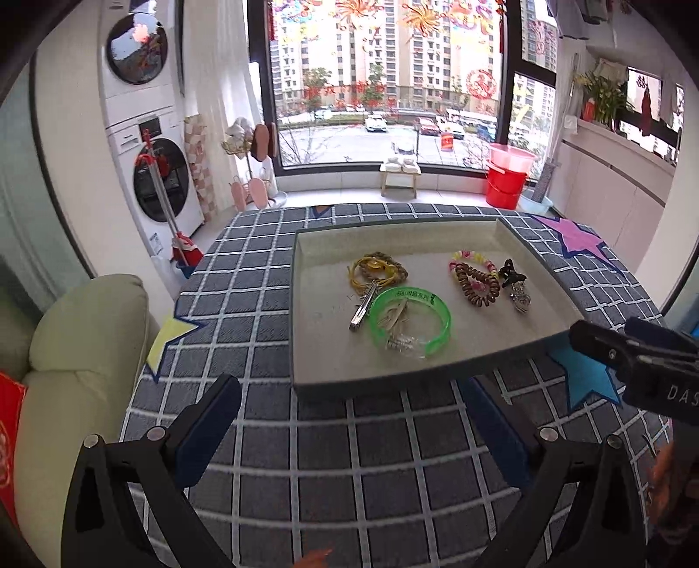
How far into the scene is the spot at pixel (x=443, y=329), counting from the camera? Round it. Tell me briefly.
Approximately 23 centimetres.
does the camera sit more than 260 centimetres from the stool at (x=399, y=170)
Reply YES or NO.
NO
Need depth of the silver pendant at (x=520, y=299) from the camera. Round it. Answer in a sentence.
It's about 25 centimetres away.
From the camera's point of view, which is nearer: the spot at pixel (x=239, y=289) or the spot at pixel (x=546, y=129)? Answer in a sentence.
The nearer one is the spot at pixel (x=239, y=289).
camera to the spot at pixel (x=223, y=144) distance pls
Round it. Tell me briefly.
Approximately 141 centimetres.
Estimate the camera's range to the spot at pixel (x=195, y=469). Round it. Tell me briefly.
About 6 centimetres from the camera.
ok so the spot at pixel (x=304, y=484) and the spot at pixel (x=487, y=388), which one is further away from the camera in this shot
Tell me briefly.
Probably the spot at pixel (x=304, y=484).
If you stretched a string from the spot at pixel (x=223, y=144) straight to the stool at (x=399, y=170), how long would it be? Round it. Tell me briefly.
Roughly 120 centimetres in a straight line.
